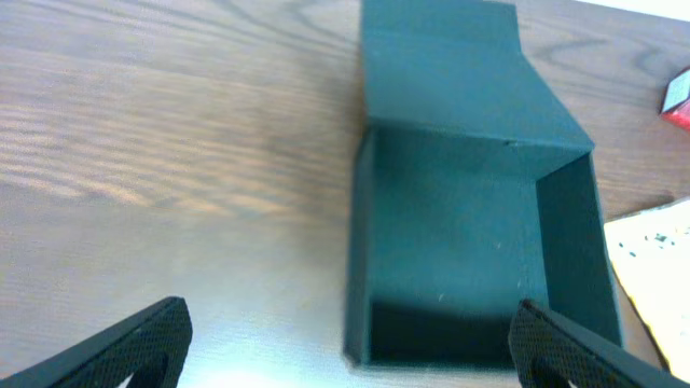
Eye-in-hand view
How much more must the gripper move forward for its fingers to be level with the box at pixel (478, 236)?
22.4 cm
how far left or right do the fingers have to go to be in line with the box at pixel (478, 236)
13.0 cm right
